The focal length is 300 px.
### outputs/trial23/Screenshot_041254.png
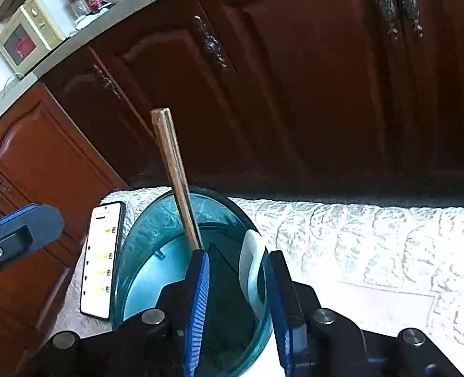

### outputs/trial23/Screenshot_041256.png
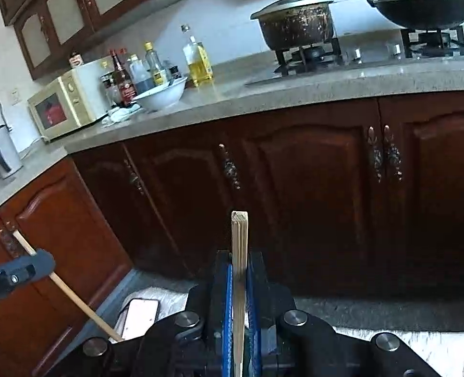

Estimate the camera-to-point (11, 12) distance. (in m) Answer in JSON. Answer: {"answer_m": 1.087}
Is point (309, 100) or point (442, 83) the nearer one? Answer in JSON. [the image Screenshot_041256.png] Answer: {"answer": "point (442, 83)"}
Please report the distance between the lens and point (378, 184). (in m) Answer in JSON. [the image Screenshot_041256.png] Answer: {"answer_m": 0.685}
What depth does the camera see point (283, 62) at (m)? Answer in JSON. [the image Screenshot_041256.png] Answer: {"answer_m": 0.869}
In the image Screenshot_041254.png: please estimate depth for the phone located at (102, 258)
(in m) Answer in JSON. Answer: {"answer_m": 0.339}
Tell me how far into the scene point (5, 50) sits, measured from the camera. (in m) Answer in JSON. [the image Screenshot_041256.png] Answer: {"answer_m": 1.196}
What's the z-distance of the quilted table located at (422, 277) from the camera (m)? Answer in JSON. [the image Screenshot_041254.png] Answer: {"answer_m": 0.183}
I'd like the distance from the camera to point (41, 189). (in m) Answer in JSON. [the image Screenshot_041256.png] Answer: {"answer_m": 1.017}
